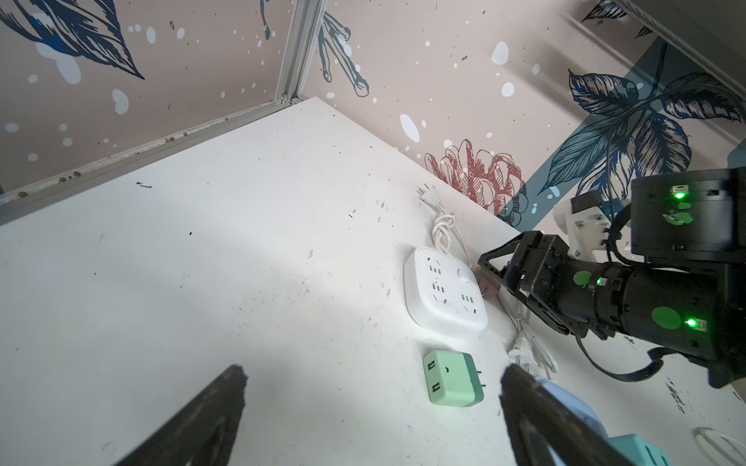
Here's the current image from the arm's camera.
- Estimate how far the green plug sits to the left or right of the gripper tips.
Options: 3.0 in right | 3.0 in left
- 3.0 in right
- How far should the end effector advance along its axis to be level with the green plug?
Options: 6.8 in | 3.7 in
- 3.7 in
